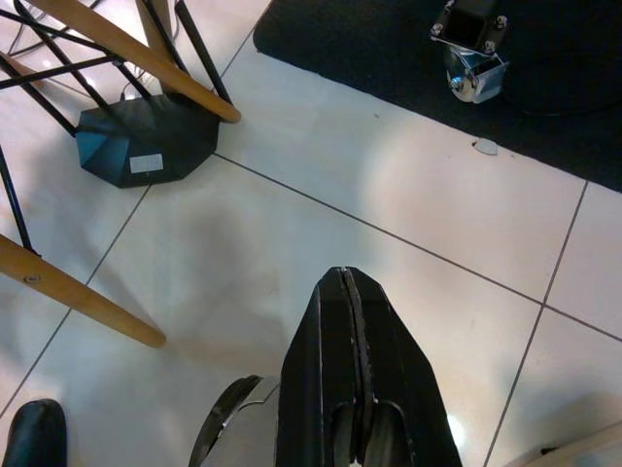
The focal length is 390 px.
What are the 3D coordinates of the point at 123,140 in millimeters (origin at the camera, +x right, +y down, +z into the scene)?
(-313, -151, 659)

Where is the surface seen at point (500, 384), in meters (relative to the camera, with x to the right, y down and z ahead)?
(0.258, 0.209, 0.536)

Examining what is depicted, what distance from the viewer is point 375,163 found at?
625 millimetres

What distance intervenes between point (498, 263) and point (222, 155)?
464 mm

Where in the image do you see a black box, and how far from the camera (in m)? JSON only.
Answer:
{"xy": [146, 146], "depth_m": 0.652}

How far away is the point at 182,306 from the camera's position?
0.592 m

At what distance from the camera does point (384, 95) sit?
658 millimetres

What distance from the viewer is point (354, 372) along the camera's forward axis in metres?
0.069

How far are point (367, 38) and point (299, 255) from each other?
40.1 cm

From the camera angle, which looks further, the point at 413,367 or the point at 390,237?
the point at 390,237

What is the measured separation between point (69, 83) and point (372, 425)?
854 millimetres

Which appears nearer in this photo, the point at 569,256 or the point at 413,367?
the point at 413,367

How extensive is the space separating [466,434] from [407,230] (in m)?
0.287

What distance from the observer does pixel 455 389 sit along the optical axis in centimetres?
53.9

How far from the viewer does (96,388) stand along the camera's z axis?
1.874ft

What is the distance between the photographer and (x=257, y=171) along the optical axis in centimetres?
64.3

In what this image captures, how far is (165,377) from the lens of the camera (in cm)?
56.6
